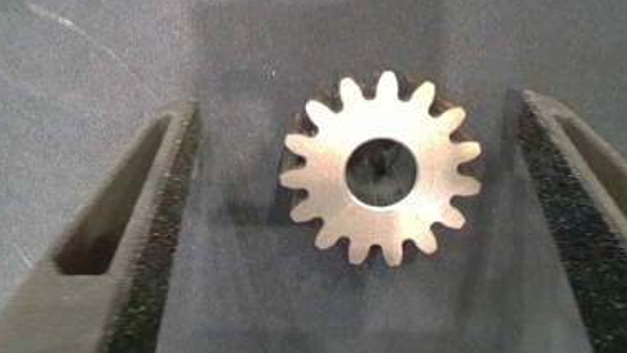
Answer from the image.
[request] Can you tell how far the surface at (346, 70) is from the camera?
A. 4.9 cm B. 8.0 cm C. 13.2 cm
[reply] C.
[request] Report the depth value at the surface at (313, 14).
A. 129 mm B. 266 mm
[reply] A.
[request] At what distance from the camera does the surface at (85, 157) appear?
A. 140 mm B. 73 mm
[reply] A.
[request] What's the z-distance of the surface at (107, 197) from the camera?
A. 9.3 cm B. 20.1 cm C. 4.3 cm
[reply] A.
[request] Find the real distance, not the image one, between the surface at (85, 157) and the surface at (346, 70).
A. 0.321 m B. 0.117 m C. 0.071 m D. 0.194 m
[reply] C.
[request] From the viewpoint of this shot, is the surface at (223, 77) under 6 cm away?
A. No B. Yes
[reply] A.
